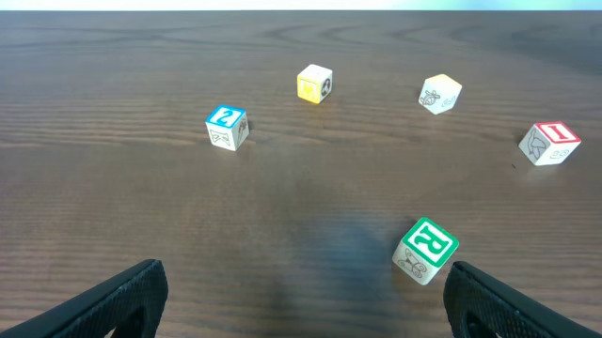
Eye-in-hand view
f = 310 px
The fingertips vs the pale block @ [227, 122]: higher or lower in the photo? In the photo, the fingertips appear lower than the pale block @ [227, 122].
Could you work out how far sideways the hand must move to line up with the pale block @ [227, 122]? Best guess: 7.1 cm to the left.
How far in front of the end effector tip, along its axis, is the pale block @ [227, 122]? 20.5 cm.
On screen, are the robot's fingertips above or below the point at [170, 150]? The robot's fingertips appear below the point at [170, 150] in the image.
